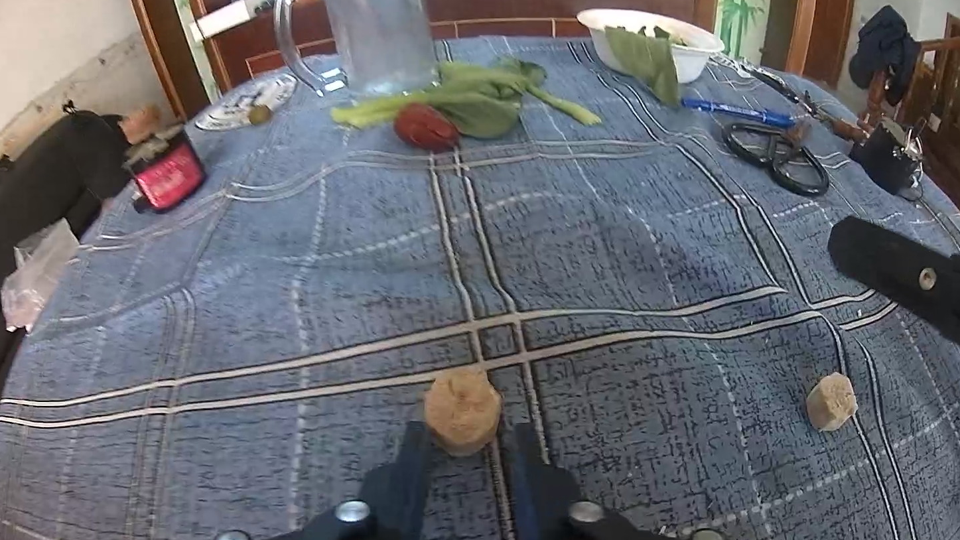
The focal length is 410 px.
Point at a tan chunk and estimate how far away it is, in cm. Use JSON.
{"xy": [462, 414], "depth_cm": 12.3}
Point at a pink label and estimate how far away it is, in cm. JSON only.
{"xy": [167, 182], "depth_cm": 23.8}
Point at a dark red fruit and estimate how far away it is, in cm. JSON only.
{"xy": [424, 129], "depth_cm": 23.4}
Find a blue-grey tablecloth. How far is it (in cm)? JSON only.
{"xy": [607, 251], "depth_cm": 16.7}
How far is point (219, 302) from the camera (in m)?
0.178
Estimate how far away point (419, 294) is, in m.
0.165
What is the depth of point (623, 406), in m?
0.130
